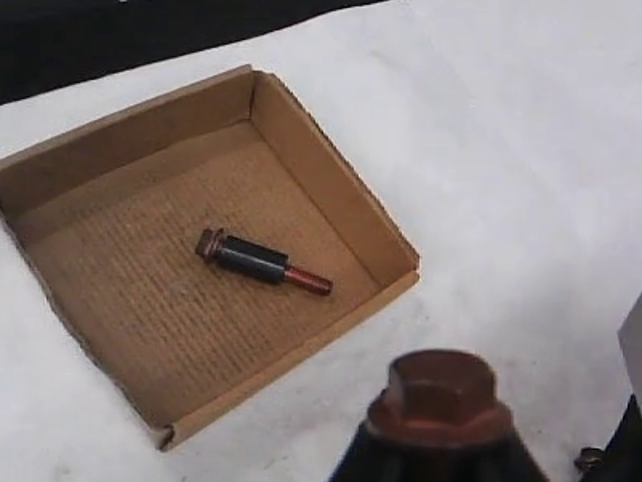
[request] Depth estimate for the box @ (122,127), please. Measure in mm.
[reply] Approximately 405mm
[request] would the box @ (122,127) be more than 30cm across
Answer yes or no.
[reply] No
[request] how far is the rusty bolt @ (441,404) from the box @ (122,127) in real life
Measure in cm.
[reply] Approximately 35.2cm
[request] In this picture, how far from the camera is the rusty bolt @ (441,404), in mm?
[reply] Approximately 101mm
